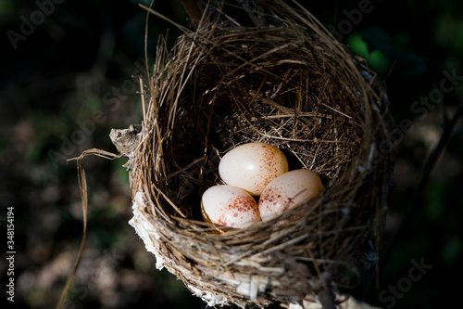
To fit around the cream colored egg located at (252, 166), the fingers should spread 13 millimeters.
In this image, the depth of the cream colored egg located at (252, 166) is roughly 138 millimeters.
